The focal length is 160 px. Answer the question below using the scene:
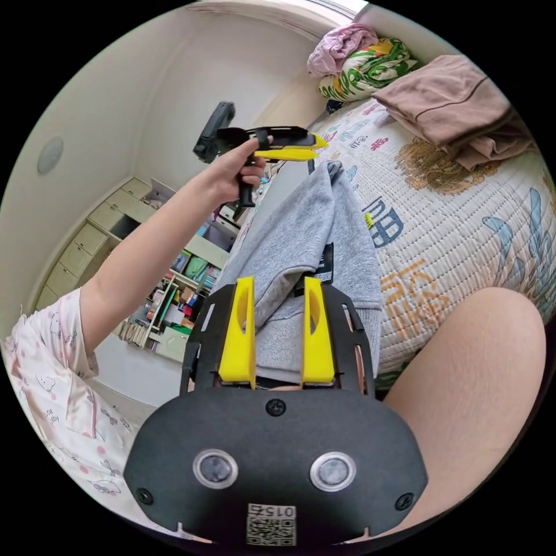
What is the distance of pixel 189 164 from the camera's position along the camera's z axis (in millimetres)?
2013

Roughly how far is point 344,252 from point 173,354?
2607 millimetres

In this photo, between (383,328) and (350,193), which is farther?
(350,193)

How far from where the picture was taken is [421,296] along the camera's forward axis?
0.115 metres

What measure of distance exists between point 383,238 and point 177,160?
126.55 inches

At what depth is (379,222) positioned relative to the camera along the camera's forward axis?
0.178m

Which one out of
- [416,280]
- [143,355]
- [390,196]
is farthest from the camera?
[143,355]

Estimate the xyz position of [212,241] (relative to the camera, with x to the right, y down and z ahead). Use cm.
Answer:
(-140.8, -89.5, 324.2)

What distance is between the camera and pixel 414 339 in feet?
0.368

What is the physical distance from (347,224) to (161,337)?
2695mm

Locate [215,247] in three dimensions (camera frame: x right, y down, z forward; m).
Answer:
(-1.224, -0.720, 3.003)

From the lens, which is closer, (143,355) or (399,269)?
(399,269)

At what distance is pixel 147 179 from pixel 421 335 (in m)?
3.987

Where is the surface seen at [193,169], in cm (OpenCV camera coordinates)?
(-141.5, -189.7, 209.7)

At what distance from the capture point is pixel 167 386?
7.011 ft

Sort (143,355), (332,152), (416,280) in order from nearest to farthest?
(416,280) → (332,152) → (143,355)

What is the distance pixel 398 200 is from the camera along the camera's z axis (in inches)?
6.32

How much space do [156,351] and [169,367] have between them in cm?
62.8

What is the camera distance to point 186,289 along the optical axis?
8.039 feet

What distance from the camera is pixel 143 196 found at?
221.0 cm

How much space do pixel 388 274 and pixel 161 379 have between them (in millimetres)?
3370

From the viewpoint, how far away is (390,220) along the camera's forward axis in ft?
0.534
